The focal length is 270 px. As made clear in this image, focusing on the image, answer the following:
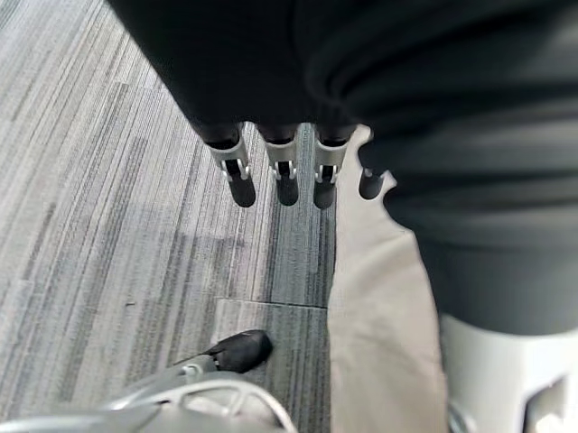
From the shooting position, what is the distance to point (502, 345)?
0.064 meters

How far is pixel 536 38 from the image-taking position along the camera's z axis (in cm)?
4.1

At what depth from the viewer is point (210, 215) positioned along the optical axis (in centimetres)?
56.1

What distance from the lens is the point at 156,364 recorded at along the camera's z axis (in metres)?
0.461

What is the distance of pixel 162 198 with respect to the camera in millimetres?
551

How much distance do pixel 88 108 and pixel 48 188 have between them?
19.3 centimetres

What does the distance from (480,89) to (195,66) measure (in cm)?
6.0

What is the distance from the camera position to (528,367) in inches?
2.48

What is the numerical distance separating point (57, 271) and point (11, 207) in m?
0.148

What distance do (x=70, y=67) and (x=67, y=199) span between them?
0.324m

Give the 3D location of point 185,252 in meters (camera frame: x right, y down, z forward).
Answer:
(-0.214, 0.052, 0.527)

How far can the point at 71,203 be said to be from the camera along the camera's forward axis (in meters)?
0.511

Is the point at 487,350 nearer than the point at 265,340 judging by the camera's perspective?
Yes

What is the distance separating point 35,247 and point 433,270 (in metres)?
0.638

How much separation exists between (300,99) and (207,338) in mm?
506

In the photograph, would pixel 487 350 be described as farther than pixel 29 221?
No

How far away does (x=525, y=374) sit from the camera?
0.210 ft

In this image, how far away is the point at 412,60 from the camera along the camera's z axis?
49 mm

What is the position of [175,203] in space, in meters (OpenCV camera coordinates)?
(-0.245, -0.044, 0.554)

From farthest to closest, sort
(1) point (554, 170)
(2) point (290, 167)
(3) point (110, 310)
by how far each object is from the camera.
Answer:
(3) point (110, 310) > (2) point (290, 167) > (1) point (554, 170)

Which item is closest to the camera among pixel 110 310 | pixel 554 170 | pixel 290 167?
pixel 554 170

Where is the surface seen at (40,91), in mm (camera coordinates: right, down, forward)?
(-537, -280, 566)
